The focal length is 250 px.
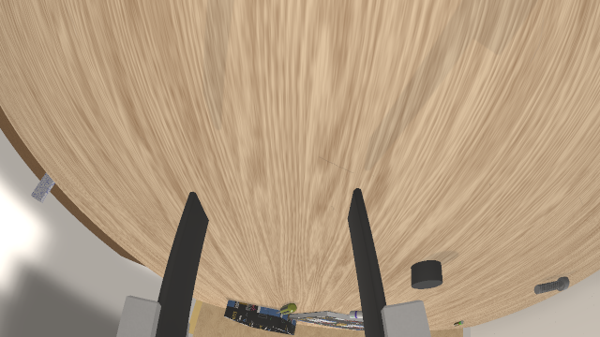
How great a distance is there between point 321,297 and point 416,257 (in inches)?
7.74

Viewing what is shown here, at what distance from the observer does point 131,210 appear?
21.5 centimetres

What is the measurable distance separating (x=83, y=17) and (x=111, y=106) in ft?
0.18

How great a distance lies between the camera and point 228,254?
0.24m

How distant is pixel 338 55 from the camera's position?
3.01 inches

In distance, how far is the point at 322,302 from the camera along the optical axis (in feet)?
1.19

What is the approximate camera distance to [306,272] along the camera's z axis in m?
0.25

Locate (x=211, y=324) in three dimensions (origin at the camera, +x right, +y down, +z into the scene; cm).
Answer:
(-33.1, 58.4, 76.0)

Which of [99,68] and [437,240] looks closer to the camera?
[99,68]

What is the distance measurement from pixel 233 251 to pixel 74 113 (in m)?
0.19

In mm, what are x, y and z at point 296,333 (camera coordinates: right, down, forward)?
(-12, 597, 758)

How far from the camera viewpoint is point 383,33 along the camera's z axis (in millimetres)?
67

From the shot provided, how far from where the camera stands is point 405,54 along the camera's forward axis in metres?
0.07

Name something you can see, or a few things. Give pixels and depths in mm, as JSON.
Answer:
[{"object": "book", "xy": [332, 315], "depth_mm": 418}, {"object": "screwdriver", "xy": [288, 309], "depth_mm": 388}, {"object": "cap", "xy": [427, 274], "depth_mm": 177}, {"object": "bolt", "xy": [552, 285], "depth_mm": 218}, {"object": "tray", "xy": [260, 317], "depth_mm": 484}]

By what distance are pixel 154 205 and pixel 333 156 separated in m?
0.17

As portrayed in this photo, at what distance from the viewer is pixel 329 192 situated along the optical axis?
133mm

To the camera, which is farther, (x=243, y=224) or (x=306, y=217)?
(x=243, y=224)

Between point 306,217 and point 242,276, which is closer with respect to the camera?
point 306,217
